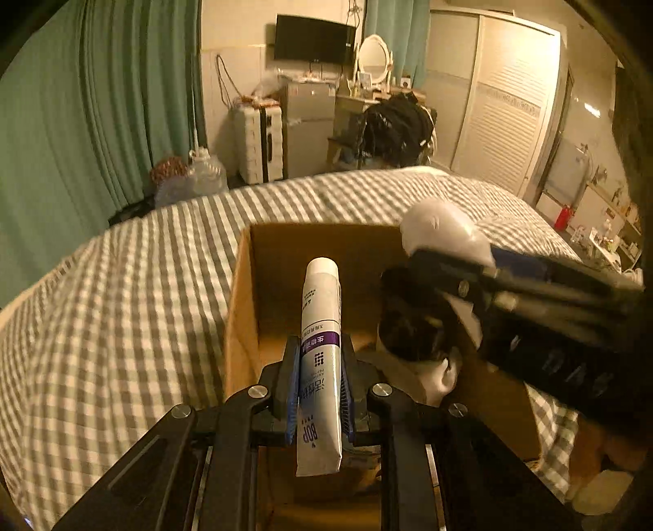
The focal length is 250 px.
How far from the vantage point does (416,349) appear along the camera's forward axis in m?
0.172

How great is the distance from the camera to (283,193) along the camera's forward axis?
14.82 inches

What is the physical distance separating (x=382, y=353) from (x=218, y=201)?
31.8cm

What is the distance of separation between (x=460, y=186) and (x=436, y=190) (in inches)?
4.26

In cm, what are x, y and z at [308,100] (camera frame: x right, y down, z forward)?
(-5.8, -127.6, 146.9)

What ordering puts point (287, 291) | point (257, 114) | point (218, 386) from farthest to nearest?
point (257, 114)
point (287, 291)
point (218, 386)

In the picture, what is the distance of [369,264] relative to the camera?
230mm

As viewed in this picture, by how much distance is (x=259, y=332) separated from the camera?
0.238 metres

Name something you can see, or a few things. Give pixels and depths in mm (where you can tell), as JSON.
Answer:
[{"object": "open cardboard box", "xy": [245, 294]}, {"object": "grey-and-white checked cover", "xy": [123, 311], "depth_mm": 190}, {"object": "purple band", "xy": [321, 341]}, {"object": "white wardrobe", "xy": [510, 102]}]

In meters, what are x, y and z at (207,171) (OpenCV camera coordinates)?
(-0.637, -0.626, 1.270)

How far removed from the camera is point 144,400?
0.485ft

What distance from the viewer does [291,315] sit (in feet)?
0.836

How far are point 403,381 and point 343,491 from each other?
11.1cm

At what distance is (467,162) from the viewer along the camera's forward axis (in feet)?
6.640

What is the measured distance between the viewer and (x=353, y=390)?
0.086m

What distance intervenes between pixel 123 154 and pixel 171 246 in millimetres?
1933

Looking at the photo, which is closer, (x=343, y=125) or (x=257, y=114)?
(x=257, y=114)

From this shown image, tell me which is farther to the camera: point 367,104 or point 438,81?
point 438,81
